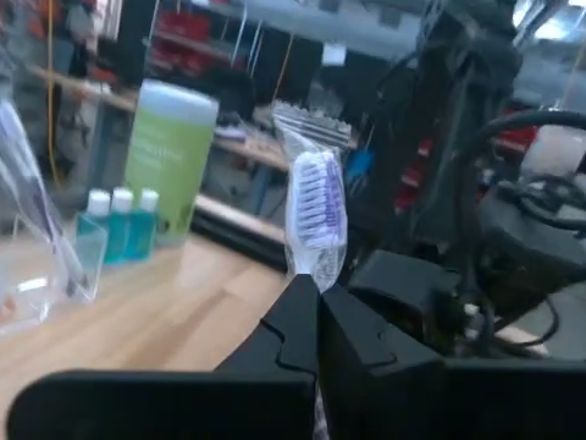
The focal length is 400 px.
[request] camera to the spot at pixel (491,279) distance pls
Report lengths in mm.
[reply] 252
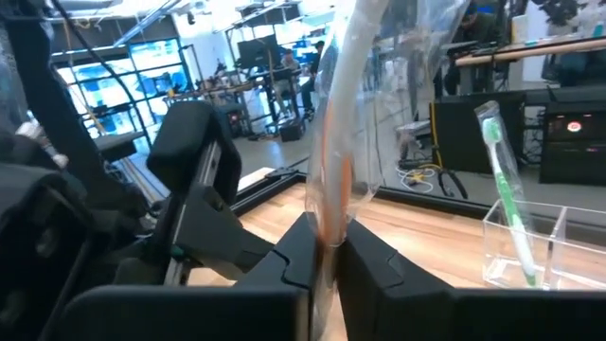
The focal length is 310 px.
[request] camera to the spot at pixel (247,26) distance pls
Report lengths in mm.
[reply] 4846
